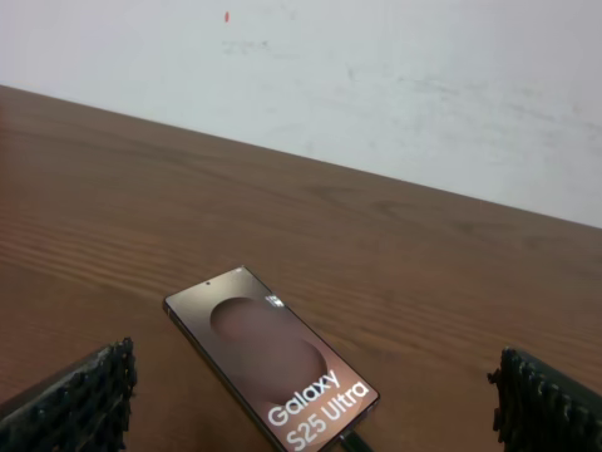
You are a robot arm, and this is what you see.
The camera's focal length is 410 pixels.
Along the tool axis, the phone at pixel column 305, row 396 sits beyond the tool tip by 12 centimetres.
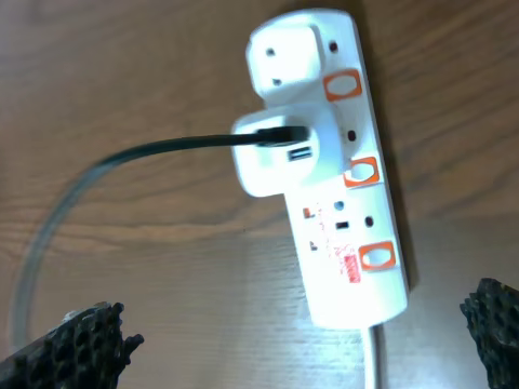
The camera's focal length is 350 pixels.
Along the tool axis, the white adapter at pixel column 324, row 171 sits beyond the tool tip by 11 centimetres.
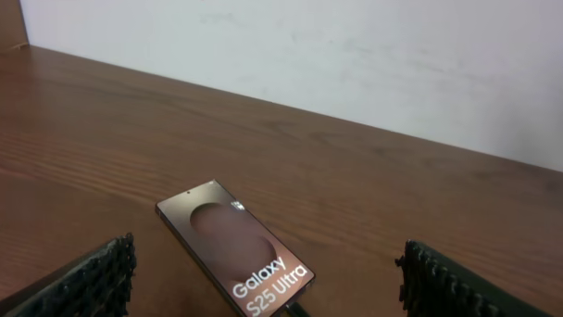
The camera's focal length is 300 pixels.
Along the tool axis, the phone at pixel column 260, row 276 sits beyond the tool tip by 12 centimetres.
